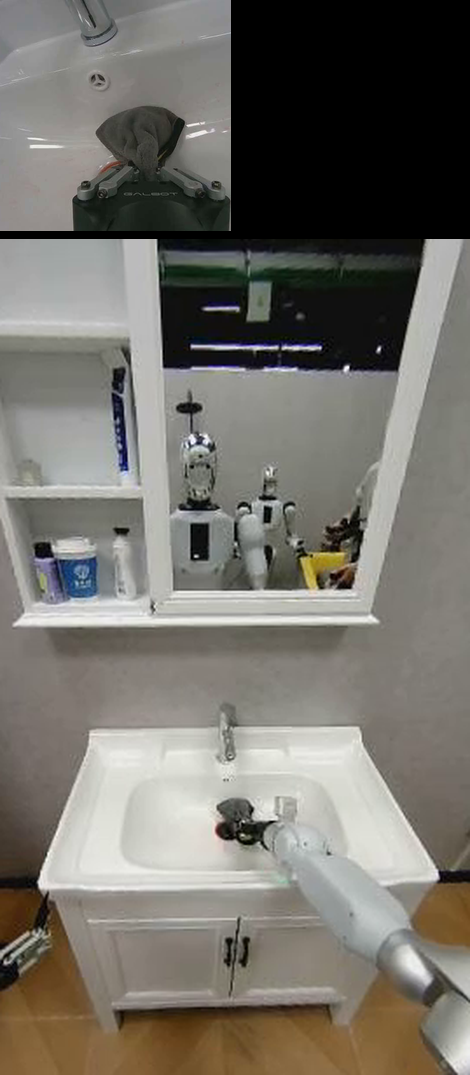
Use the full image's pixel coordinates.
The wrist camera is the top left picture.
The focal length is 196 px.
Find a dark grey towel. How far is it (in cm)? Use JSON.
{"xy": [139, 133], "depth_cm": 20.6}
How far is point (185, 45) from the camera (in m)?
0.202
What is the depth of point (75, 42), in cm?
28.0
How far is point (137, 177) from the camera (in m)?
0.170
